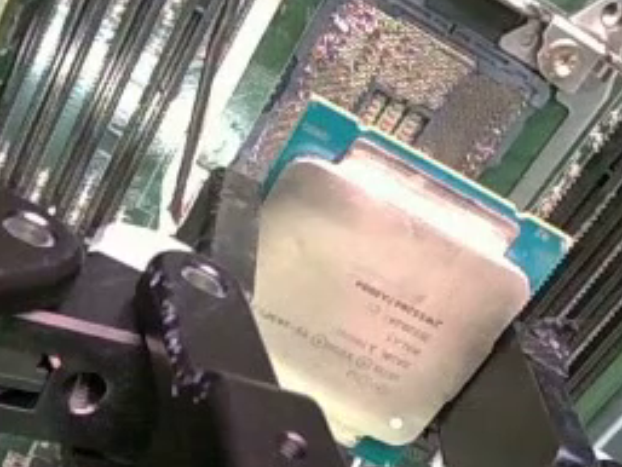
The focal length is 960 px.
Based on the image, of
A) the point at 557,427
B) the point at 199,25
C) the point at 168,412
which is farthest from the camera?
the point at 199,25

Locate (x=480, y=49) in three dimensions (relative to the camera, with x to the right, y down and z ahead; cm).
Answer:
(3.5, -3.8, 20.5)

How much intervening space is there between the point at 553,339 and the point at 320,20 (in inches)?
3.48

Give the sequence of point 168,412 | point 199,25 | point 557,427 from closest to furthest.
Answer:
point 168,412 < point 557,427 < point 199,25

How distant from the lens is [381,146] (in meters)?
0.14

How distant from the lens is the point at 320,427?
3.49 inches

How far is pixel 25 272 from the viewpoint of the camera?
96 mm

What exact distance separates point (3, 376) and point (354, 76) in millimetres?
127

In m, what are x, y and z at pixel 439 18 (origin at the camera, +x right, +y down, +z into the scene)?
(0.026, -0.044, 0.202)

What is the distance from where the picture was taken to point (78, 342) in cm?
10.0

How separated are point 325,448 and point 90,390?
32 mm

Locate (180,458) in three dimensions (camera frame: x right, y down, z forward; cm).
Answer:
(-1.2, 2.1, 8.7)

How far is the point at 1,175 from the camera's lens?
0.718 ft

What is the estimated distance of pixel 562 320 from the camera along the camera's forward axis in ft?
0.77

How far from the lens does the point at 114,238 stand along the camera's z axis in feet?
0.40

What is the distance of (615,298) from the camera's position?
0.23 m

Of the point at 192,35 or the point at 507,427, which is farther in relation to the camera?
the point at 192,35

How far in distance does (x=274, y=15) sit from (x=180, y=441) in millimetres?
133

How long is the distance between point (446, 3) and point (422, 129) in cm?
2.7

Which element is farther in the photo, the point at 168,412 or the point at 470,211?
the point at 470,211

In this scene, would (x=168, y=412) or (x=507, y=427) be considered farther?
(x=507, y=427)

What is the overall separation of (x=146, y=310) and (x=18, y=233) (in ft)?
0.05

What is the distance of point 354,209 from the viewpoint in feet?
0.46
